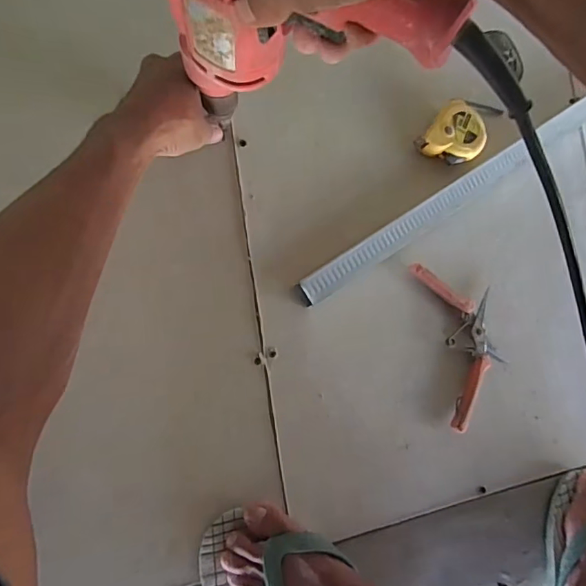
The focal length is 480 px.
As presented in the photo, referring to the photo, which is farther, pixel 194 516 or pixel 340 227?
pixel 340 227

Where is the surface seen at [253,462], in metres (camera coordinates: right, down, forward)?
(-0.040, 0.169, 0.479)

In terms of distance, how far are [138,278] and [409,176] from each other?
329 mm

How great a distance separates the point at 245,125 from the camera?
512 mm

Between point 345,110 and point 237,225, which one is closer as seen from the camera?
point 237,225

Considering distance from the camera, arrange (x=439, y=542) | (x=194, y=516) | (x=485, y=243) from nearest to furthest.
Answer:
(x=194, y=516) < (x=439, y=542) < (x=485, y=243)

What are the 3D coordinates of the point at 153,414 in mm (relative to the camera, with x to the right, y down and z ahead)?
(-133, 116, 458)

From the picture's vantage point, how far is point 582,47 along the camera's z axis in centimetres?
17.0

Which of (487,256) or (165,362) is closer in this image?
(165,362)

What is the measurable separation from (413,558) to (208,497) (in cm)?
23.7

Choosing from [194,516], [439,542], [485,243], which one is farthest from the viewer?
[485,243]

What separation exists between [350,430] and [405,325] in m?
0.131

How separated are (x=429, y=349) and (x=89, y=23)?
1.663ft

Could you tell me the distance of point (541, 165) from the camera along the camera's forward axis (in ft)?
0.862

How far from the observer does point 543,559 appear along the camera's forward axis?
1.829 ft

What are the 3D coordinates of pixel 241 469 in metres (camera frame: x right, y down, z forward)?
(-0.051, 0.175, 0.476)

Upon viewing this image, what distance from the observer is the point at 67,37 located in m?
0.486

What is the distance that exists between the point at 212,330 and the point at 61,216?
0.236m

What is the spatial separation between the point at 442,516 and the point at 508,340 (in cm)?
22.3

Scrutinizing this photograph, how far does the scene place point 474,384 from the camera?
0.546 m

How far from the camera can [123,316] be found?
449 mm

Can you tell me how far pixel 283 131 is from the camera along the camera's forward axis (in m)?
0.524

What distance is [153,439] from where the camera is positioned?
0.456 m
